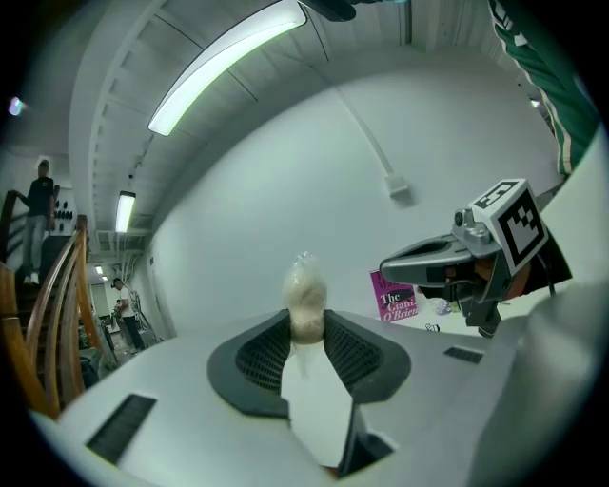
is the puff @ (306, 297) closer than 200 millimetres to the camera yes
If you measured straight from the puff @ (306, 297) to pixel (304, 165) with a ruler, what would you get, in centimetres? ~80.6 centimetres
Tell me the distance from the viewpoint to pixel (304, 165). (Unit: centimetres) About 74.9 centimetres from the camera.
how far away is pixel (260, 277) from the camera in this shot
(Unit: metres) It's 0.869 metres away.
